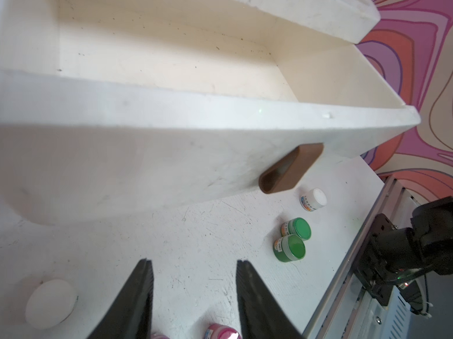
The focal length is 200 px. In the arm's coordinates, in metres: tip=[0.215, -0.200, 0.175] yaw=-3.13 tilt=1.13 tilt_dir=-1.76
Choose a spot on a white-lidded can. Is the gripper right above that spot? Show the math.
White-lidded can: pixel (50, 304)
Going straight down, the gripper lands at: (146, 293)
Gap right in the image ≈ -0.089 m
Gap up in the image ≈ -0.009 m
Image right, in the arm's axes = (cos(yaw), sin(yaw)) = (cos(-3.13), sin(-3.13)) = (-1.000, -0.012)
Image up, in the arm's axes = (-sin(yaw), cos(yaw)) = (0.012, -1.000)
Move = gap right × image right + gap up × image up = -0.089 × (-1.000, -0.012) + (-0.009) × (0.012, -1.000) = (0.089, 0.010) m
Goal = tip + move = (0.215, -0.200) + (0.089, 0.010) = (0.304, -0.190) m
Length of the move = √(0.089² + 0.010²) = 0.090 m
Lined up (within 0.02 m)? 0.090 ≥ 0.02, so no
